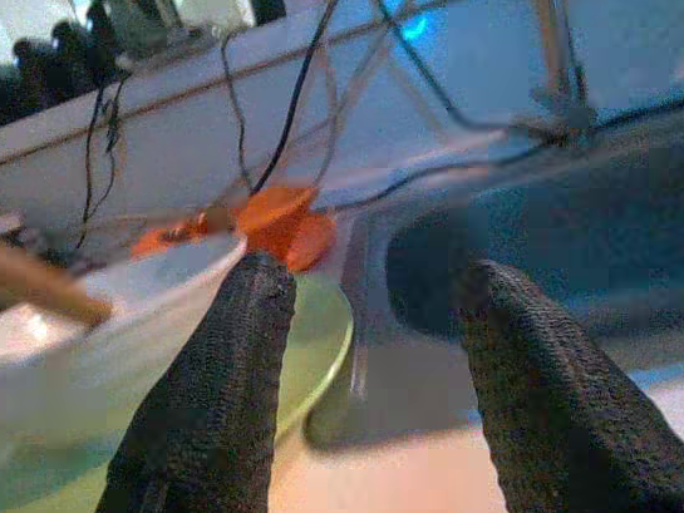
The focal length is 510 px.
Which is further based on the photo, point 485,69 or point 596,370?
point 485,69

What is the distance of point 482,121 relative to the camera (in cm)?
60.2

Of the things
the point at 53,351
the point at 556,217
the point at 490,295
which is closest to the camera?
the point at 490,295

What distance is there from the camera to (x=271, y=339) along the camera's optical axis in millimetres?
83

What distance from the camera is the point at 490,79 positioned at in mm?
589

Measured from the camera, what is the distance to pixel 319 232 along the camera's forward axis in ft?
1.623

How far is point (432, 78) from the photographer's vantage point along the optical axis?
0.587m

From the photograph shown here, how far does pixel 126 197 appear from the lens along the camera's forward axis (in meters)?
0.670

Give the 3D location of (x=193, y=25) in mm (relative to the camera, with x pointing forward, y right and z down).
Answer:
(544, -164, -255)

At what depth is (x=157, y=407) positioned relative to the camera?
0.064m

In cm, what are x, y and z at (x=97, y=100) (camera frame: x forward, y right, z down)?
(61.4, -30.6, -19.4)

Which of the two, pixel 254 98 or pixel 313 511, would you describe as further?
pixel 254 98

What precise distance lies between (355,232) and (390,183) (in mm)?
131

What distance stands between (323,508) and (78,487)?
0.111m

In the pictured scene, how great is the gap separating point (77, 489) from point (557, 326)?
211mm

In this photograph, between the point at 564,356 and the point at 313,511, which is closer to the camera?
the point at 564,356

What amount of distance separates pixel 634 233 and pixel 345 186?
0.327m

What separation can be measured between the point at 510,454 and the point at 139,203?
67.0 centimetres

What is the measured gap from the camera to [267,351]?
80 mm

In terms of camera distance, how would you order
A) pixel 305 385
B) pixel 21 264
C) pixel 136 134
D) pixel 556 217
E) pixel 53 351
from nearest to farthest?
1. pixel 21 264
2. pixel 53 351
3. pixel 305 385
4. pixel 556 217
5. pixel 136 134

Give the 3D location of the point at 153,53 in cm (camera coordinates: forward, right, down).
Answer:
(57.0, -21.8, -23.5)

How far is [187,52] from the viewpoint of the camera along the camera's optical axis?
578 millimetres

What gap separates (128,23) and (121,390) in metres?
0.623
